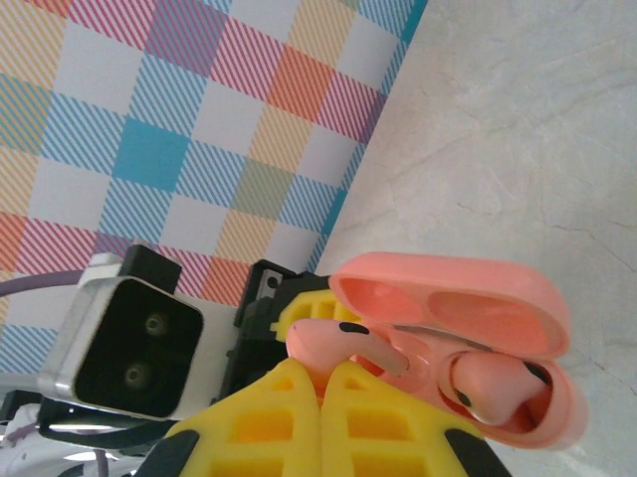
### Please, the length of the lid? Measure in m. Digits only.
0.054

### How far from the lid at (499, 322) is the salmon charging case at (441, 308)? Measure in m. Digits only.
0.013

### What's the depth to the salmon-pink earbud at (319, 343)? Measure in m. Digits only.
0.089

